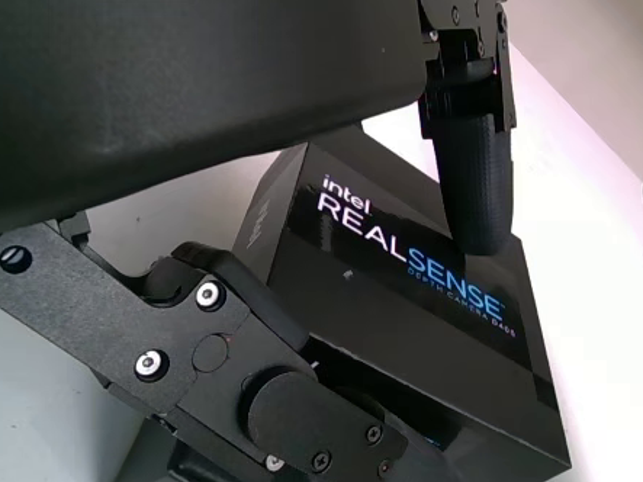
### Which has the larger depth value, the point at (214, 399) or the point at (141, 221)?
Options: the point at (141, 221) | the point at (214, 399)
the point at (141, 221)

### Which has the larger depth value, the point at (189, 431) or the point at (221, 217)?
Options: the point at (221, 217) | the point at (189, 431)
the point at (221, 217)

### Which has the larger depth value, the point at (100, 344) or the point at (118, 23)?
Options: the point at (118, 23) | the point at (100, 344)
the point at (100, 344)

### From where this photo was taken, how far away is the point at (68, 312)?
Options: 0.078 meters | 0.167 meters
0.078 meters

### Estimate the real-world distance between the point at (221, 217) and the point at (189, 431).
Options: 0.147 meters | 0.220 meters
0.147 meters

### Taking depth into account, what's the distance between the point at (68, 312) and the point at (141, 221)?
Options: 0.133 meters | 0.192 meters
0.133 meters

